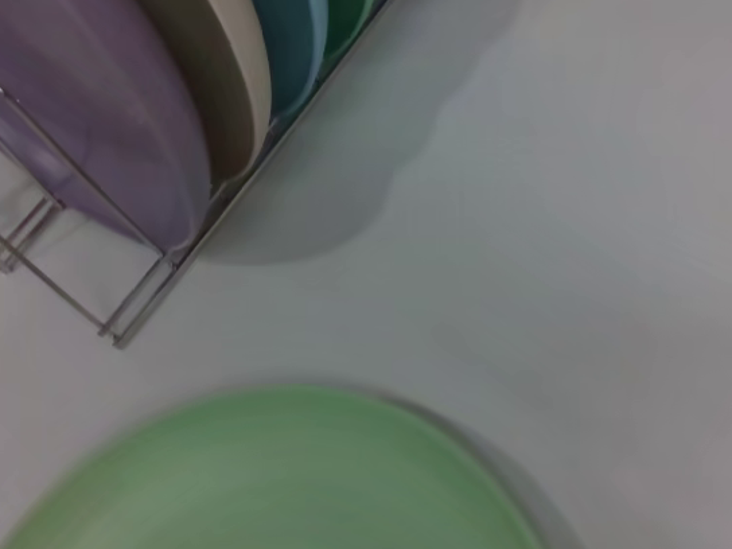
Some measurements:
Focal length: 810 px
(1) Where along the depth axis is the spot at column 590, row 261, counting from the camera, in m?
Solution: 0.294
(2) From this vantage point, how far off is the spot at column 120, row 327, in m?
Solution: 0.344
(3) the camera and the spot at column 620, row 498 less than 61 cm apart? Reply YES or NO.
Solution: YES.
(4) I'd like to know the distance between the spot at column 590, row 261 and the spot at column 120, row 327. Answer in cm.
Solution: 19.2
